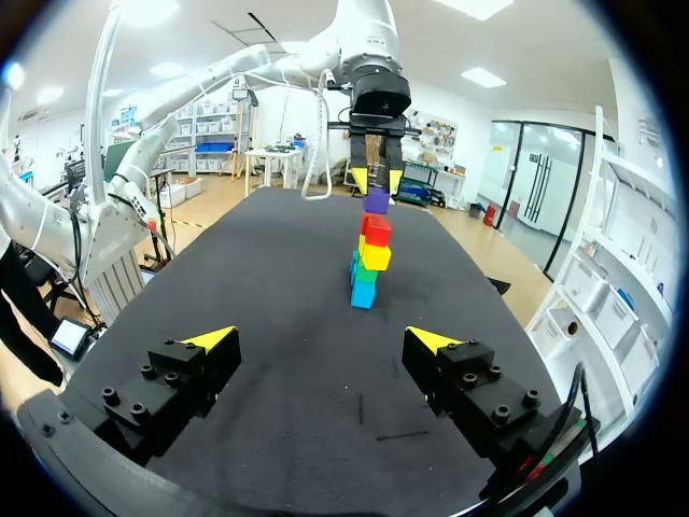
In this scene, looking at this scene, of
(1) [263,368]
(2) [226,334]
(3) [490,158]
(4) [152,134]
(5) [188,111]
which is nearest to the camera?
(2) [226,334]

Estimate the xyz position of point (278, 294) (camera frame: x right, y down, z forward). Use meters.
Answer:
(-0.077, 0.065, 0.331)

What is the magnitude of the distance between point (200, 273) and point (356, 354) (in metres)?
0.280

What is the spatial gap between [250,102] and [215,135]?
3.495 ft

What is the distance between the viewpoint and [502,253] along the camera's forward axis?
2687 millimetres

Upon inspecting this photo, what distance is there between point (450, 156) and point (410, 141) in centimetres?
96.8

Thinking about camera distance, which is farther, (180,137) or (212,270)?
(180,137)

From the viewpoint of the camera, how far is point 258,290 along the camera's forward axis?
0.332m

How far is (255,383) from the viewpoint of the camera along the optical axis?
0.199m

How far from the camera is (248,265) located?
15.12 inches

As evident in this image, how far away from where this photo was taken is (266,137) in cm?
403.9

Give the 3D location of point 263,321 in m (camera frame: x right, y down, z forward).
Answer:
(-0.087, 0.093, 0.280)

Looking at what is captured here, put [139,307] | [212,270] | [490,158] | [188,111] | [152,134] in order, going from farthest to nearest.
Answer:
[490,158] > [188,111] > [152,134] > [212,270] > [139,307]

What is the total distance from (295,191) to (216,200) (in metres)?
2.538

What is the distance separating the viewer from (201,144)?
3.928 meters

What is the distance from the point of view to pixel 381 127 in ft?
0.895

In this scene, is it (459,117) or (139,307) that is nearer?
(139,307)

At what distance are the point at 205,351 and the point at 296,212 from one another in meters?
0.584

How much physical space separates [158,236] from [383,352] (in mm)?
828

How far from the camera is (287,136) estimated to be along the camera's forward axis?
402.6 centimetres

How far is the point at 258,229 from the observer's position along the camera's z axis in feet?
1.677

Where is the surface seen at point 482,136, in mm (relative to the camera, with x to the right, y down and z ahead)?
(3395, -2542, 3728)

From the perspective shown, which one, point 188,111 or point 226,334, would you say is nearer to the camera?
point 226,334
